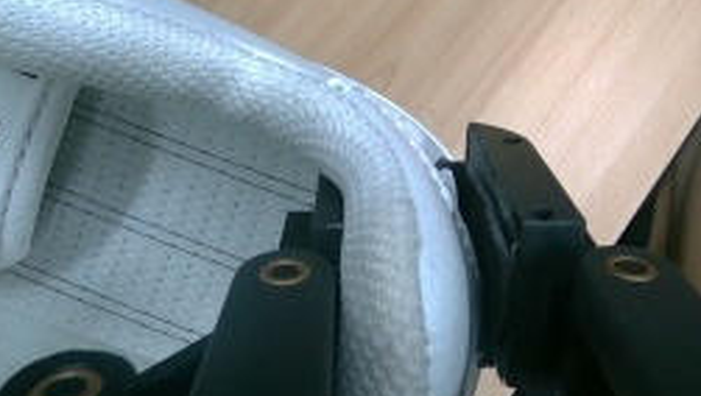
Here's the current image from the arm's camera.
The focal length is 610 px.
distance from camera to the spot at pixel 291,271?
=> 8.0 centimetres.
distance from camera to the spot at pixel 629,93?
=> 27.0 centimetres.
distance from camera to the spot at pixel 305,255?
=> 8.2 centimetres.
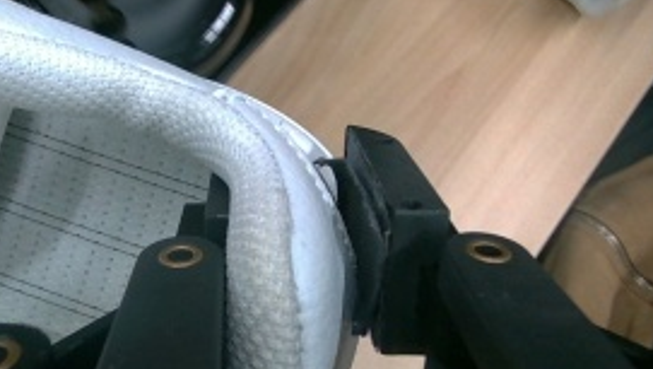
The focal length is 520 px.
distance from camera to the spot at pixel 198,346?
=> 5.9 centimetres.
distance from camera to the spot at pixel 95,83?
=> 9.0 centimetres.
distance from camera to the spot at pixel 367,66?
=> 39.7 centimetres.
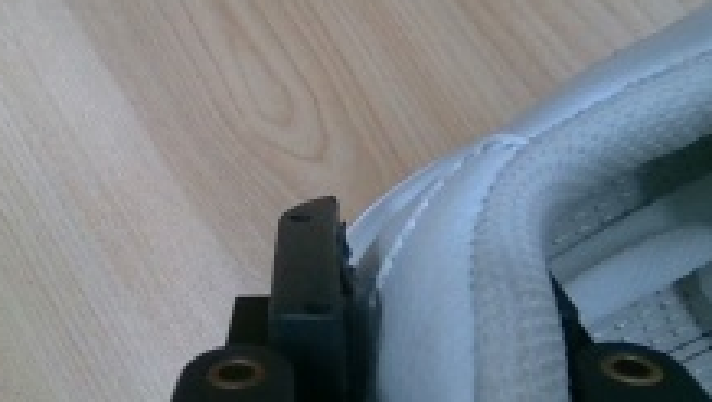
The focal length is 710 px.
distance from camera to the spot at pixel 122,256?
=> 19.3 centimetres.
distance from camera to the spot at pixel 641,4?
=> 18.7 centimetres.
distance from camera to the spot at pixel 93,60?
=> 20.2 centimetres.
